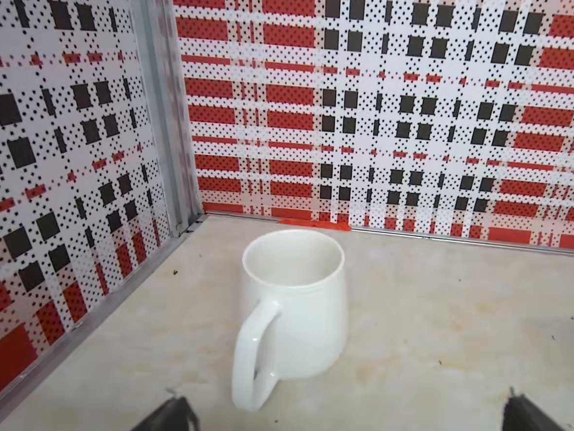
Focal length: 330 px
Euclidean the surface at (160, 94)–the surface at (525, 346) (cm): 52
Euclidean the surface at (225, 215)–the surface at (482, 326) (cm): 42
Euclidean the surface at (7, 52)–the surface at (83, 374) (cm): 25
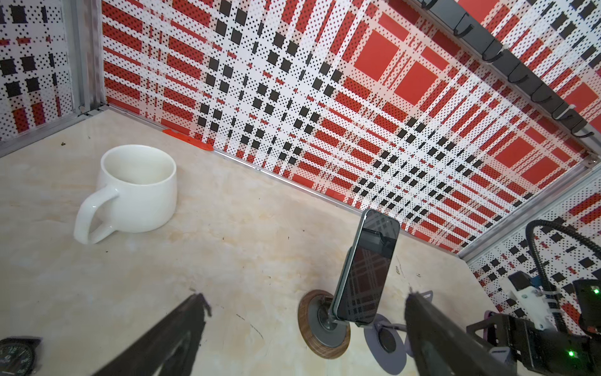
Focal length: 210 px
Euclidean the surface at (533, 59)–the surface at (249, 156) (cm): 68
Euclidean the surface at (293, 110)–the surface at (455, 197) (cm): 58
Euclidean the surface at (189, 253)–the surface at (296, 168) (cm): 37
